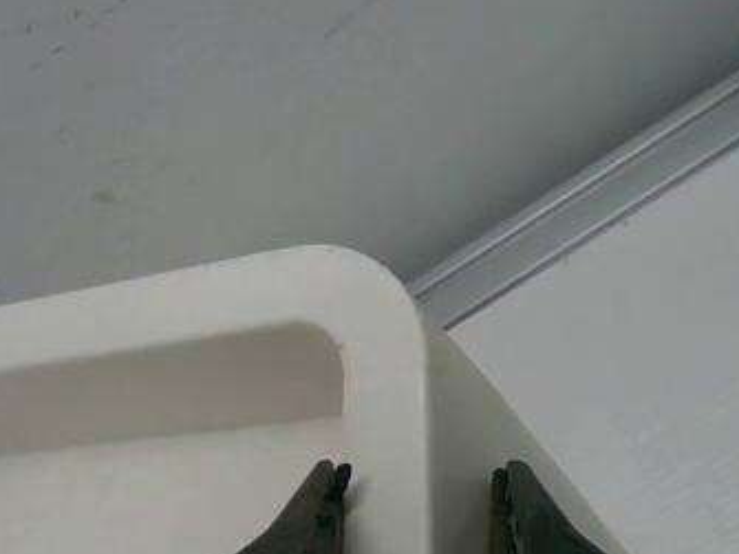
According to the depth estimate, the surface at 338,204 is 18.6 in from the camera.
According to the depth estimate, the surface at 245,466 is 7.4 in from the camera.
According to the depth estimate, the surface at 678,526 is 14.1 in from the camera.
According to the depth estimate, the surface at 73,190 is 16.3 in from the camera.
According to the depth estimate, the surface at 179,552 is 7.4 in from the camera.
